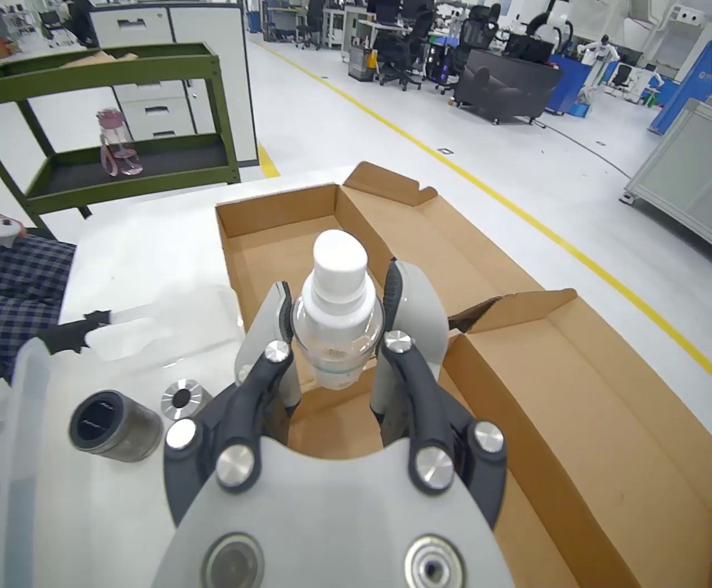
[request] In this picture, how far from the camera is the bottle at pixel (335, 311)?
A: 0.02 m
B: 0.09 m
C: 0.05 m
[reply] B
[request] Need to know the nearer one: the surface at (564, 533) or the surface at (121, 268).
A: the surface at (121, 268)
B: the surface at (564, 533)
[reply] B
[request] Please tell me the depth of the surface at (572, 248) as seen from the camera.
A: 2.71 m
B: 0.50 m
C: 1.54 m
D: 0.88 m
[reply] C
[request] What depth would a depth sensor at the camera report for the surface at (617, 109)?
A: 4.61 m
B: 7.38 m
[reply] A
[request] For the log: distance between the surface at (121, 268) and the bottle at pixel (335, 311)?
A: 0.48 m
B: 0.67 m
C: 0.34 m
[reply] A
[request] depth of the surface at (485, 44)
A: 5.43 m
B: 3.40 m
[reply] B
